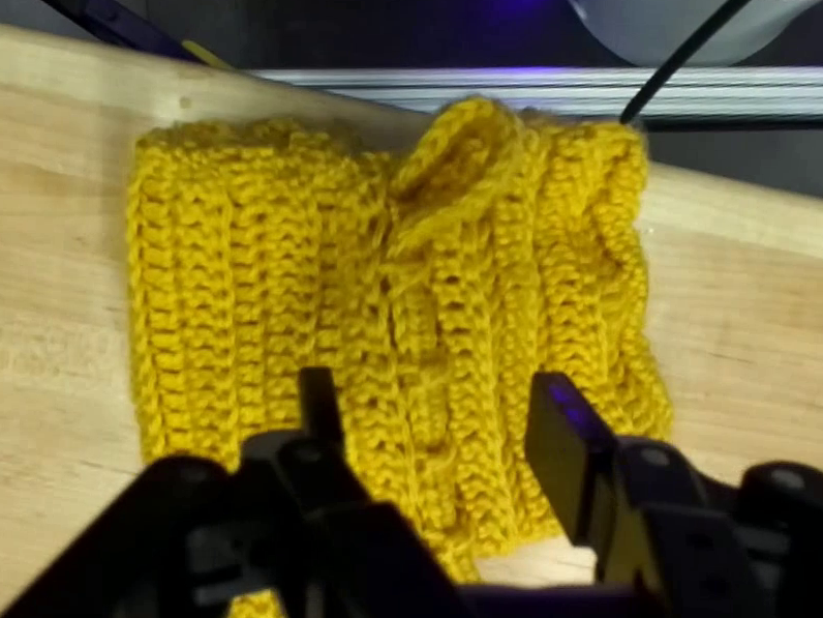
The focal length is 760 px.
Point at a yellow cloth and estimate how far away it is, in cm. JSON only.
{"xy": [431, 269], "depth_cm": 22.4}
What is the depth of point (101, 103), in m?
0.268
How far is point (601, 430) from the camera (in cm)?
14.0
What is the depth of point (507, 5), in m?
0.425
